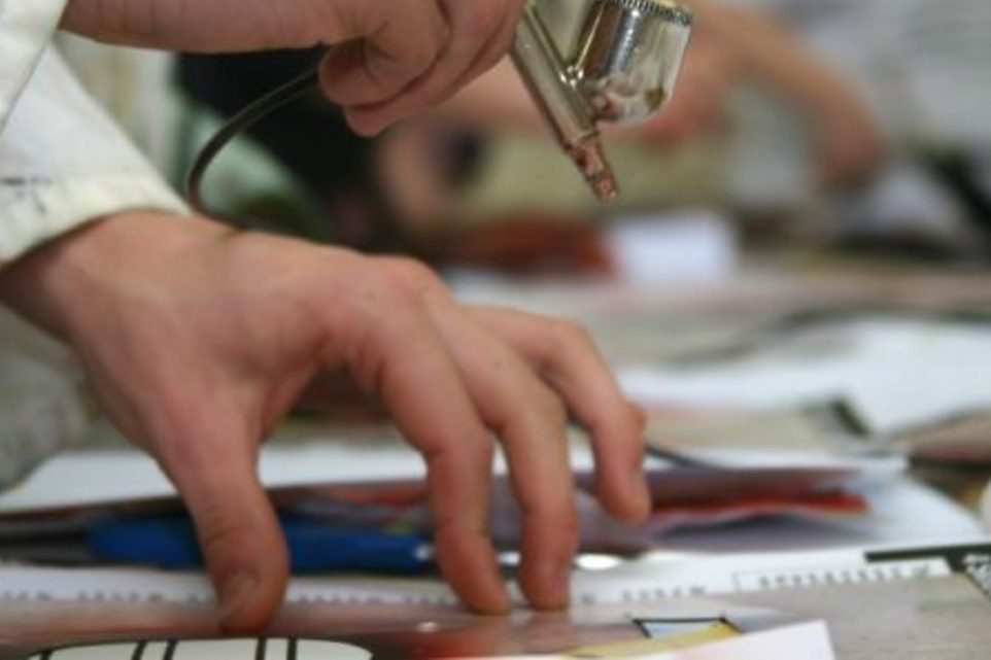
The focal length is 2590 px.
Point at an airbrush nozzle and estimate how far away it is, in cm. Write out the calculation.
Pixel: (594, 168)
Endpoints: (580, 141), (612, 201)
Size in pixels = sqrt((612 - 580)^2 + (201 - 141)^2) = 68 px
Physical size: about 1.9 cm
Distance = focal length * physical size / size in pixels = 2590 * 1.9 / 68 = 72.4 cm
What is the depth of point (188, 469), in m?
0.755
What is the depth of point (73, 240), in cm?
79.3
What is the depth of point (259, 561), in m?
0.740
